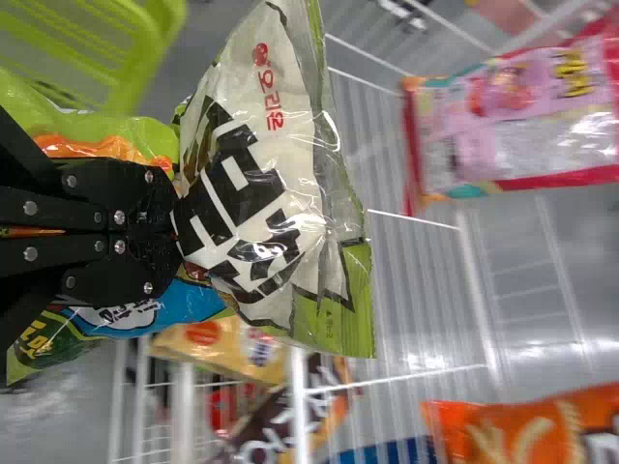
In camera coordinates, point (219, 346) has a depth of 0.477 m.
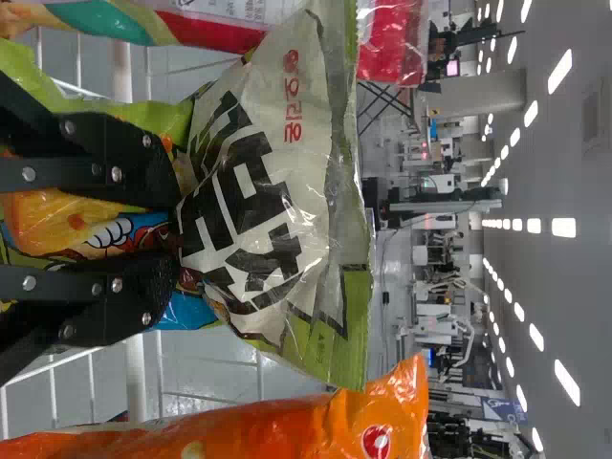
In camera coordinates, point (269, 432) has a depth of 0.166 m.
